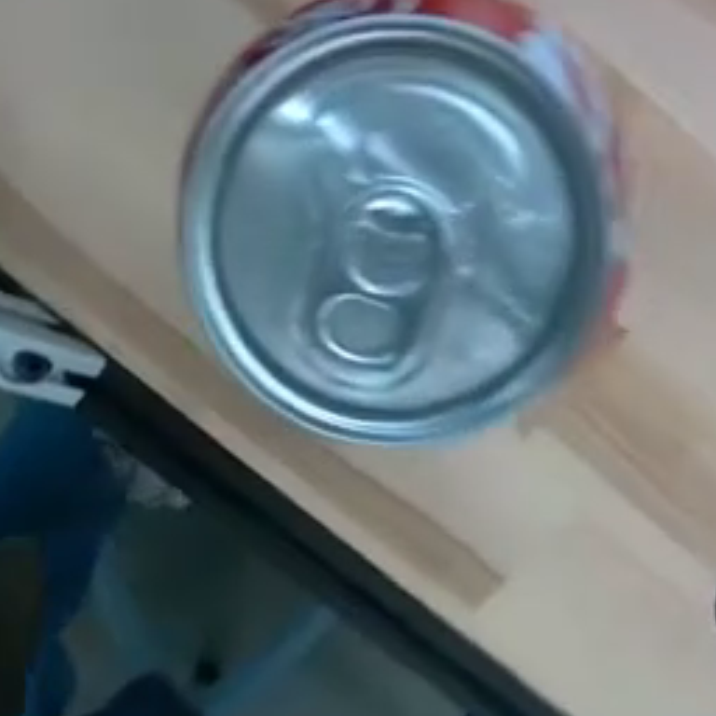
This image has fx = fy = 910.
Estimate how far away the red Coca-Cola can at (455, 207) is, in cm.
12.7
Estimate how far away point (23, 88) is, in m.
0.244
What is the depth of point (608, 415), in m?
0.245
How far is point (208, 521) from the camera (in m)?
0.279
